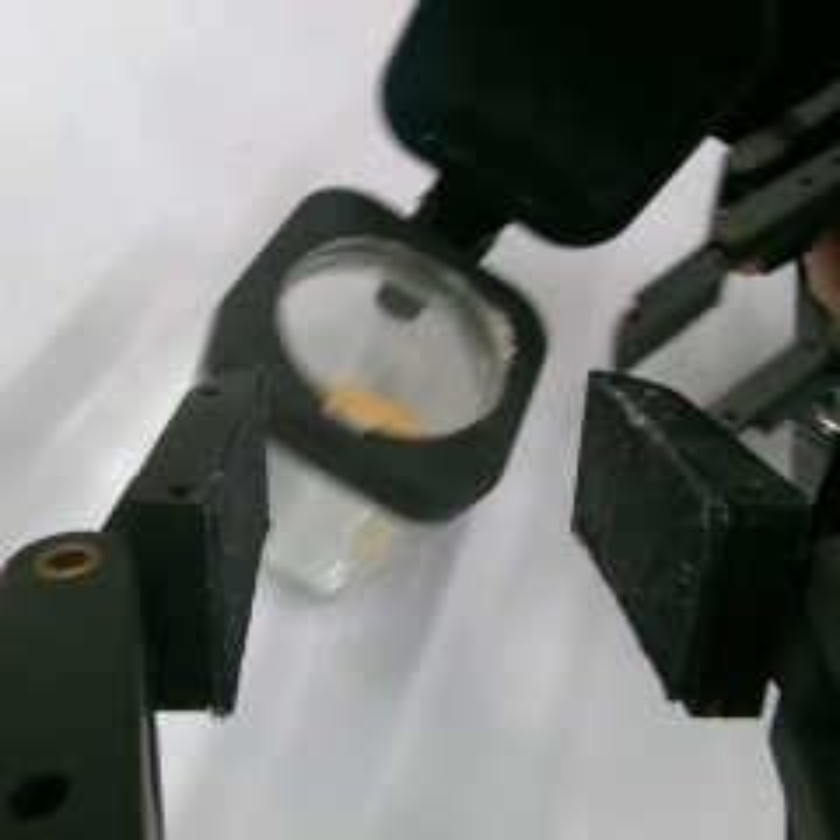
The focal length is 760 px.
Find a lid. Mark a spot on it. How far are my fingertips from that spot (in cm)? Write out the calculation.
Where the fingertips would meet: pixel (417, 433), depth ≈ 11.2 cm
Lid: pixel (558, 96), depth ≈ 17.6 cm
Forward = object depth - fingertip depth = 17.6 - 11.2 = 6.4 cm
Right of the fingertips ≈ 3.9 cm
Down from the fingertips ≈ -7.7 cm
Total distance = √(forward² + right² + down²) = √(6.4² + 3.9² + (-7.7)²) = 10.7 cm
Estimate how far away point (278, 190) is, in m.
0.30
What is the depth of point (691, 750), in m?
0.25
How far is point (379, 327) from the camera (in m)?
0.19
